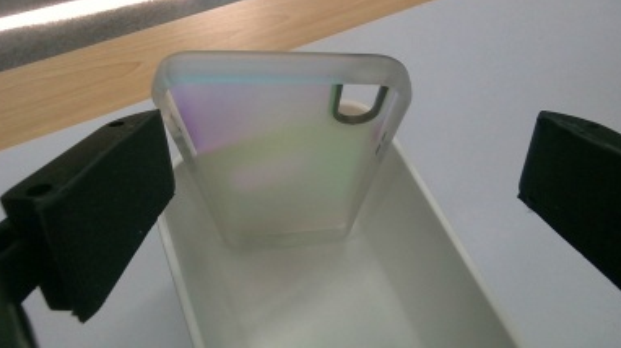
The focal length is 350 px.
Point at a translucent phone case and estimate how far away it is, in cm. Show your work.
Position in the image: (280, 160)
Endpoints: (178, 145), (386, 149)
Size in pixels = √((386 - 178)² + (149 - 145)²) = 208 px
Physical size ≈ 7.8 cm
Depth = focal length × physical size / size in pixels = 350 × 7.8 / 208 = 13.1 cm
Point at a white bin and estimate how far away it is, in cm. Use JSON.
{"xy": [433, 226], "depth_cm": 14.0}
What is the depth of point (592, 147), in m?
0.068
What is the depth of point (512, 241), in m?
0.227
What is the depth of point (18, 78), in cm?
28.9
